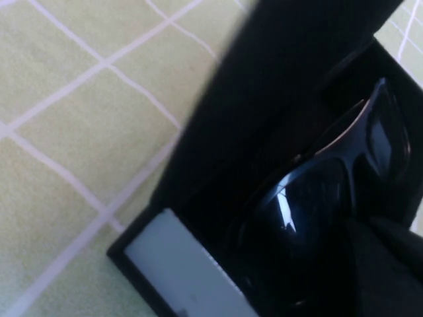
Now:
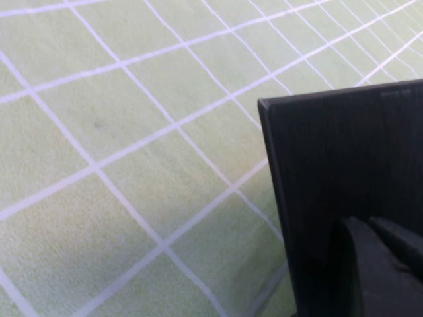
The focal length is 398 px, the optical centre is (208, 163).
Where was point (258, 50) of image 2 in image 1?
out of view
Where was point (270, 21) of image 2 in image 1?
out of view
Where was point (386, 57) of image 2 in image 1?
out of view
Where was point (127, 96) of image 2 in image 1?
out of view
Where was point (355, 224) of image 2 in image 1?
on the gripper
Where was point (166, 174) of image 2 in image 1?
[10, 51]
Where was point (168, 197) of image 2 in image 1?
[14, 76]
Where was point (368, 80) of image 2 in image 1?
out of view
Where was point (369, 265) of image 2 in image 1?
on the gripper
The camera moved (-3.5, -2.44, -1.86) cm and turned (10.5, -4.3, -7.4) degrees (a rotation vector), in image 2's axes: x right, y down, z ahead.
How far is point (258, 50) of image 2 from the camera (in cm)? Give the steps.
Same point in image 1: out of view, so can't triangulate
Depth: about 25.4 cm
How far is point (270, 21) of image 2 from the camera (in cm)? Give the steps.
Same point in image 1: out of view, so can't triangulate
Depth: about 28.5 cm
